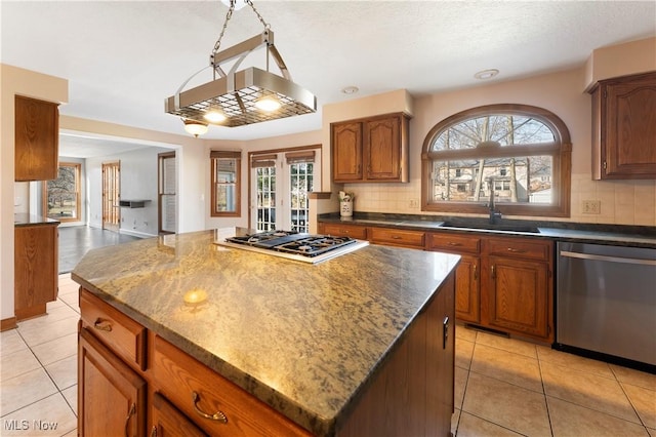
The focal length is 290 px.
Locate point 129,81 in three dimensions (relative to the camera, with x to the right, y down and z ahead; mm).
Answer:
(-2059, -1421, 3061)

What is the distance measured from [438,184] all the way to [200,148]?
4.59 m

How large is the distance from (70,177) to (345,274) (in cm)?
1218

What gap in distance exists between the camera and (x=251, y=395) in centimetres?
58

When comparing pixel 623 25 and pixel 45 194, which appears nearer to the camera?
pixel 623 25

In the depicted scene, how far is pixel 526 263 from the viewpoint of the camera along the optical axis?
2451 millimetres

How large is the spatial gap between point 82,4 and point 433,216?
3.45m

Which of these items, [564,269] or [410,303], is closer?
[410,303]

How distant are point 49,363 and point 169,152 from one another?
5.29m

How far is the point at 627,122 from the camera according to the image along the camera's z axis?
2.30 m

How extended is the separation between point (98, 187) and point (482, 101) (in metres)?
10.9

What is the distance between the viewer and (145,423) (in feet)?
2.90

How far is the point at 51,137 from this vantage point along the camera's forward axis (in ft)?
9.64

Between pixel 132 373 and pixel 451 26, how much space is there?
8.66ft

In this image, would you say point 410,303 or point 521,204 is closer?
point 410,303

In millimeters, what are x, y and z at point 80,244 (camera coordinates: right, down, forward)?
(-5464, 577, 6508)

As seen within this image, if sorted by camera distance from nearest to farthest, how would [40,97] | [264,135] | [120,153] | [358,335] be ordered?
[358,335]
[40,97]
[264,135]
[120,153]

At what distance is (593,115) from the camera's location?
2.60 meters

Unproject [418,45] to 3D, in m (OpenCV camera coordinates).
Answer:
(0.72, -1.38, 2.35)

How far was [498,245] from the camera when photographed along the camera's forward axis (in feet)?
8.40

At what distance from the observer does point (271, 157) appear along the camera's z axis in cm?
562

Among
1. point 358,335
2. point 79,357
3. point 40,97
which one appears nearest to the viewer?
point 358,335

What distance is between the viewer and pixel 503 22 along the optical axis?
2031 mm
